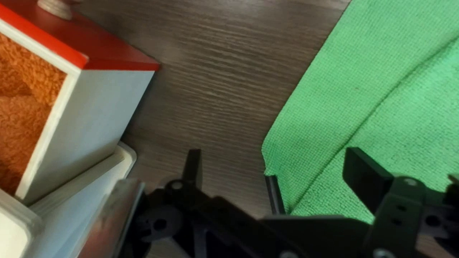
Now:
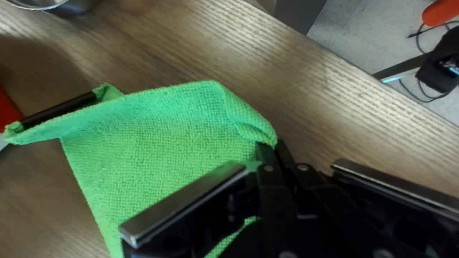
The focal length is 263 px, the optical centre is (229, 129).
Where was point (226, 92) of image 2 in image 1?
out of view
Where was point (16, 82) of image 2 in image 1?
[125, 36]
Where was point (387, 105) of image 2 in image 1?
out of view
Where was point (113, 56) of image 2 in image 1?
out of view
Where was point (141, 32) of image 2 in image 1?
out of view
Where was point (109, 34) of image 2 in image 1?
out of view
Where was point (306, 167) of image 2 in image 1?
on the gripper
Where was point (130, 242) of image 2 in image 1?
on the gripper
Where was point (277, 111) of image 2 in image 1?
out of view
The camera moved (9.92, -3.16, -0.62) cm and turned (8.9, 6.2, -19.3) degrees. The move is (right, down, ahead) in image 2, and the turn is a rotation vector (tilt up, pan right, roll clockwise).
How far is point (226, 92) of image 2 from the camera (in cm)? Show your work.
In image 1: out of view, so can't triangulate
Estimated depth: about 16.6 cm
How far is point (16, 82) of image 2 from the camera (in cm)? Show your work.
In image 1: (125, 36)
Lens distortion: small
Without the rotation = (125, 36) rotated by (-8.9, -6.2, 19.3) degrees = (128, 43)
Disparity in x = 128 - 16 = 112 px
Pixels from centre = 128 - 229 = -101 px
Depth = (focal length * move right - pixels from centre * move ahead) / disparity = (263 * 9.92 - (-101) * (-0.62)) / 112 = (2608.96 - 62.62) / 112 = 2546.34 / 112 = 22.7 cm
